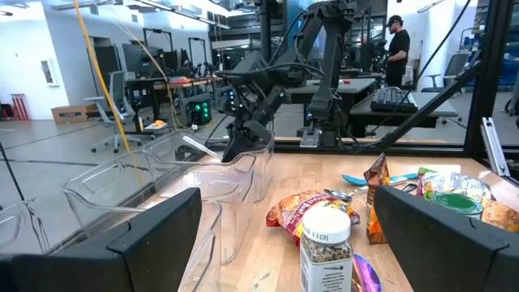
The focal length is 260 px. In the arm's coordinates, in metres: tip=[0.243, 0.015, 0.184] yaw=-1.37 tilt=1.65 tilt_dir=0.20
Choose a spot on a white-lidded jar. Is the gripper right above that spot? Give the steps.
White-lidded jar: at (327, 251)
Going straight down, the gripper lands: below the image
Gap right in the image ≈ 0.045 m
Gap up in the image ≈ 0.106 m
Image right, in the arm's axes = (cos(yaw), sin(yaw)) = (cos(-1.37), sin(-1.37)) = (0.199, -0.980)
Image up, in the arm's axes = (-sin(yaw), cos(yaw)) = (0.980, 0.199)
Move = gap right × image right + gap up × image up = 0.045 × (0.199, -0.980) + 0.106 × (0.980, 0.199) = (0.113, -0.023) m
New position = tip + move = (0.243, 0.015) + (0.113, -0.023) = (0.356, -0.008) m
Distance to move = √(0.113² + (-0.023)²) = 0.115 m
Lined up (within 0.02 m)? 0.115 ≥ 0.02, so no
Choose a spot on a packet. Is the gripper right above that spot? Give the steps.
Packet: at (287, 211)
Going straight down, the gripper lands: below the image
Gap right in the image ≈ 0.022 m
Gap up in the image ≈ 0.269 m
Image right, in the arm's axes = (cos(yaw), sin(yaw)) = (cos(-1.37), sin(-1.37)) = (0.199, -0.980)
Image up, in the arm's axes = (-sin(yaw), cos(yaw)) = (0.980, 0.199)
Move = gap right × image right + gap up × image up = 0.022 × (0.199, -0.980) + 0.269 × (0.980, 0.199) = (0.268, 0.032) m
New position = tip + move = (0.243, 0.015) + (0.268, 0.032) = (0.511, 0.047) m
Distance to move = √(0.268² + 0.032²) = 0.270 m
Lined up (within 0.02 m)? 0.270 ≥ 0.02, so no
